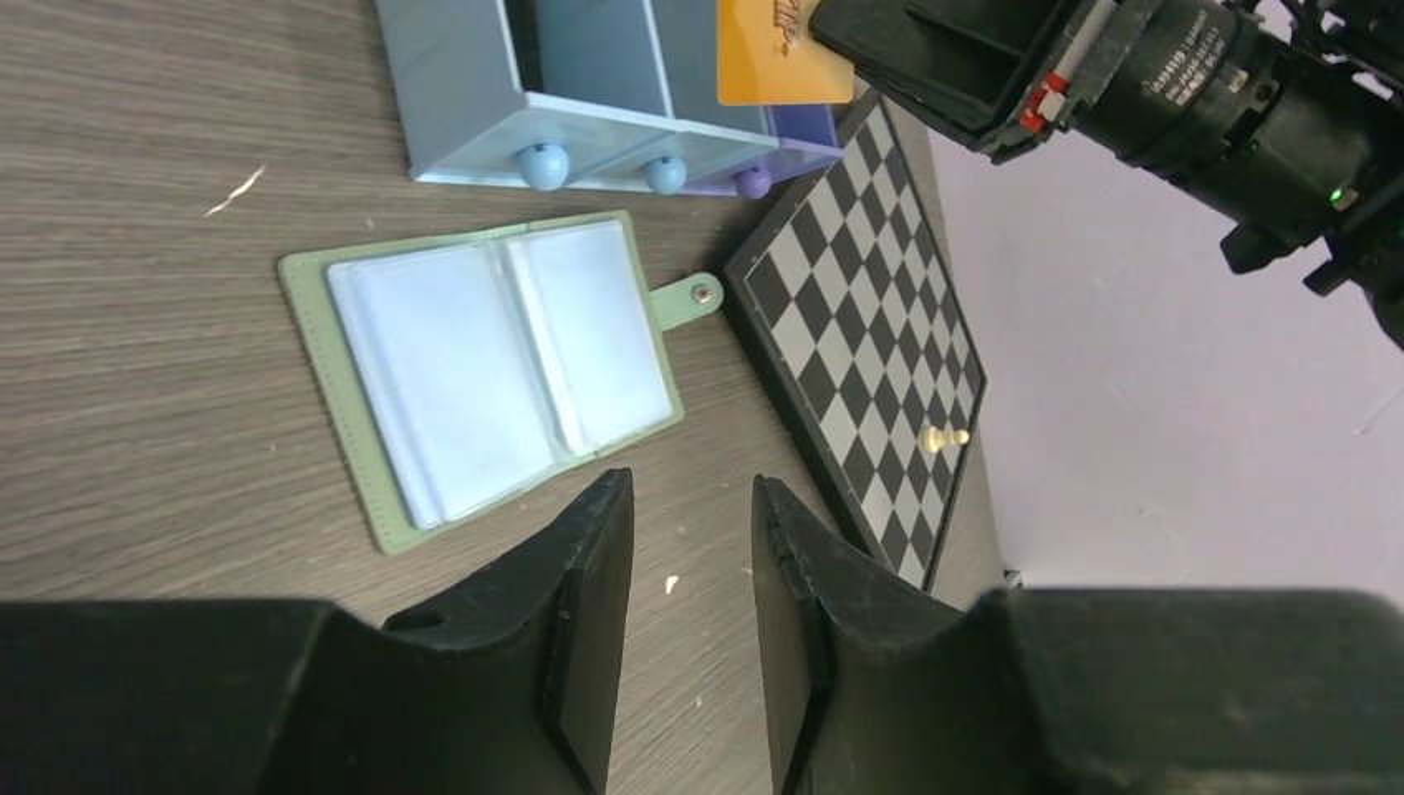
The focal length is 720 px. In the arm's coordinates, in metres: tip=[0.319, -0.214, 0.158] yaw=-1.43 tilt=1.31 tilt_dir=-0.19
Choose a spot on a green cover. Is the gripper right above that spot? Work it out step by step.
Green cover: pixel (396, 534)
Spot straight below the gripper: (358, 529)
Error right in the image: about 0.013 m
Error up in the image: about -0.001 m
Image right, in the arm's axes = (cos(yaw), sin(yaw)) = (cos(-1.43), sin(-1.43)) = (0.140, -0.990)
Image up, in the arm's axes = (-sin(yaw), cos(yaw)) = (0.990, 0.140)
Move = error right * image right + error up * image up = 0.013 * (0.140, -0.990) + (-0.001) * (0.990, 0.140) = (0.001, -0.013) m
New position = tip + move = (0.319, -0.214) + (0.001, -0.013) = (0.320, -0.227) m
Distance to move = sqrt(0.001^2 + (-0.013)^2) = 0.013 m
Lined up (within 0.02 m)? 0.013 < 0.02, so yes
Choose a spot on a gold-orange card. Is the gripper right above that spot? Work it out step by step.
Gold-orange card: pixel (777, 70)
Spot straight below the gripper: (358, 529)
Error right in the image: about 0.083 m
Error up in the image: about 0.174 m
Image right, in the arm's axes = (cos(yaw), sin(yaw)) = (cos(-1.43), sin(-1.43)) = (0.140, -0.990)
Image up, in the arm's axes = (-sin(yaw), cos(yaw)) = (0.990, 0.140)
Move = error right * image right + error up * image up = 0.083 * (0.140, -0.990) + 0.174 * (0.990, 0.140) = (0.184, -0.058) m
New position = tip + move = (0.319, -0.214) + (0.184, -0.058) = (0.503, -0.272) m
Distance to move = sqrt(0.184^2 + (-0.058)^2) = 0.193 m
Lined up (within 0.02 m)? 0.193 >= 0.02, so no
